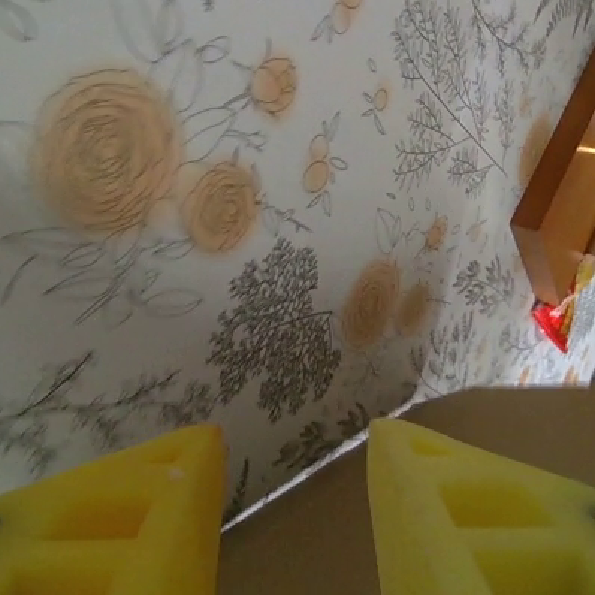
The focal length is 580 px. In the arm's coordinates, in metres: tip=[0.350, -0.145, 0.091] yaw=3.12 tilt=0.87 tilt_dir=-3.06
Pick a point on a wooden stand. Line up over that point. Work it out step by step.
Wooden stand: pixel (589, 162)
Spot straight below the gripper: (56, 310)
Error right in the picture: about 0.364 m
Error up in the picture: about -0.032 m (as if seen from straight overhead; perspective puts the point's pixel above the landing spot)
Picture right, in the arm's axes = (cos(yaw), sin(yaw)) = (cos(3.12), sin(3.12)) = (-1.000, 0.022)
Picture up, in the arm's axes = (-sin(yaw), cos(yaw)) = (-0.022, -1.000)
Move = error right * picture right + error up * picture up = 0.364 * (-1.000, 0.022) + (-0.032) * (-0.022, -1.000) = (-0.363, 0.040) m
Target = tip + move = (0.350, -0.145) + (-0.363, 0.040) = (-0.013, -0.105) m
Length of the move = sqrt((-0.363)^2 + 0.040^2) = 0.365 m
Lined up already (within 0.02 m)? 0.365 >= 0.02, so no
